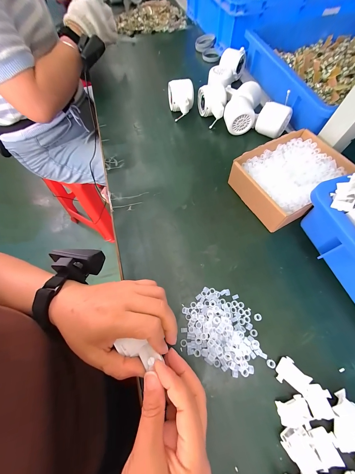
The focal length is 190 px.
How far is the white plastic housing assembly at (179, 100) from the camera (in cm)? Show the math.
Edge pixels: (173, 80), (176, 121)
Actual span ~ 9.8 cm
Span in the image = sqrt((176 - 173)**2 + (121 - 80)**2) = 41 px
Distance from the camera = focal length * actual span / span in the image = 190 * 9.8 / 41 = 45.4 cm
